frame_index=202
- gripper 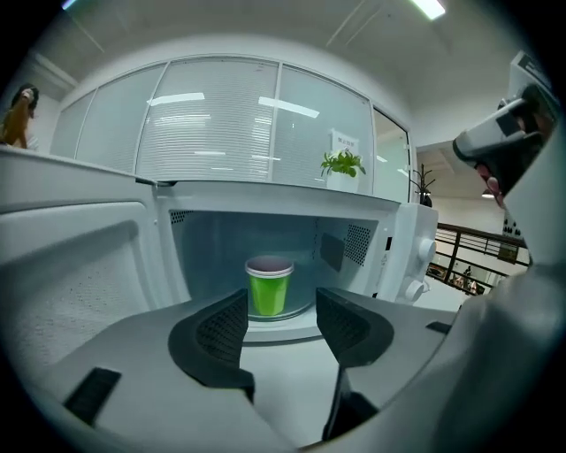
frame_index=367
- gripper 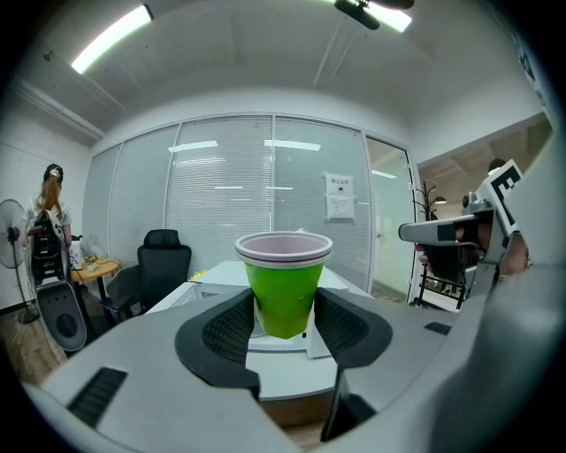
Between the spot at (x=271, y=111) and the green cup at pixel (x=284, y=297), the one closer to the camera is the green cup at pixel (x=284, y=297).
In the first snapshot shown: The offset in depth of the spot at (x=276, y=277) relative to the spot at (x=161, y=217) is 2.8 inches.
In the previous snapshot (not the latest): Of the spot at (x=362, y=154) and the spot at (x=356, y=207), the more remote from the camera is the spot at (x=362, y=154).
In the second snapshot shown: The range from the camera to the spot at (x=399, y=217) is 57.9 inches.
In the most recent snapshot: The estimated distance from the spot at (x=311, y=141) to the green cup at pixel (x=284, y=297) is 62.9 inches.
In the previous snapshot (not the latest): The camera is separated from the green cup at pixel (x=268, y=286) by 7.7 inches.
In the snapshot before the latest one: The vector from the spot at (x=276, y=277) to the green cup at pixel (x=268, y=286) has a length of 0.8 inches.
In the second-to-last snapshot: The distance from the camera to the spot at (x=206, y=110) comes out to 30.8 inches.
